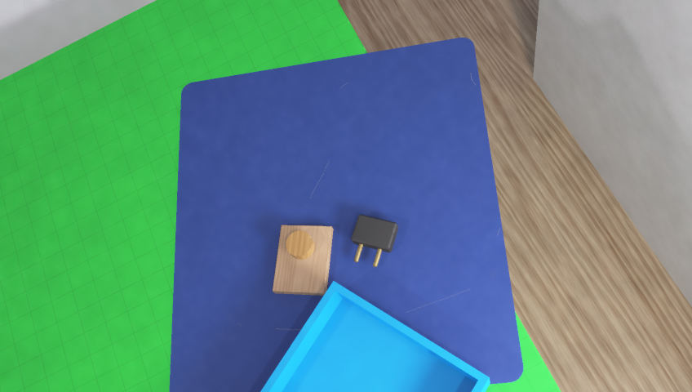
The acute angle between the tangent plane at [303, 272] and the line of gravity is 90 degrees.
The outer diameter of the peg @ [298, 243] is 2.6 centimetres.
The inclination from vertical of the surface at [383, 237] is 90 degrees.
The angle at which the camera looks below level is 65 degrees.
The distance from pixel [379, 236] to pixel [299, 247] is 7.6 centimetres.
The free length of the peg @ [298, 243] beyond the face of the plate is 1.2 centimetres.
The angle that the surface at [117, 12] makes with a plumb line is 0 degrees.
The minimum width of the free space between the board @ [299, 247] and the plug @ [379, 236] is 2.1 centimetres.
